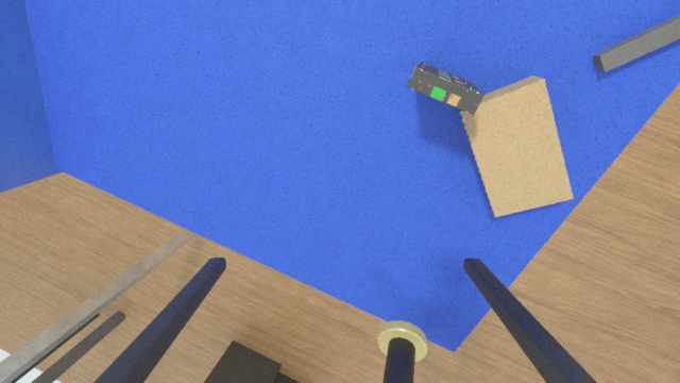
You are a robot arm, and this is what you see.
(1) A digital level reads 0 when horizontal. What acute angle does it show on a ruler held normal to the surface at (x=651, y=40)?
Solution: 90 degrees.
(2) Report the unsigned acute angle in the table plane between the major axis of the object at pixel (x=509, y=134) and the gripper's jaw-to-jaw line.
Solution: 64 degrees.
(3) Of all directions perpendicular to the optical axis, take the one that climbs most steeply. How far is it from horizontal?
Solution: 30 degrees.
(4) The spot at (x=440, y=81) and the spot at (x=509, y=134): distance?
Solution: 134 mm.
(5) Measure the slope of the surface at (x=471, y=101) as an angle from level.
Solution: 0 degrees.
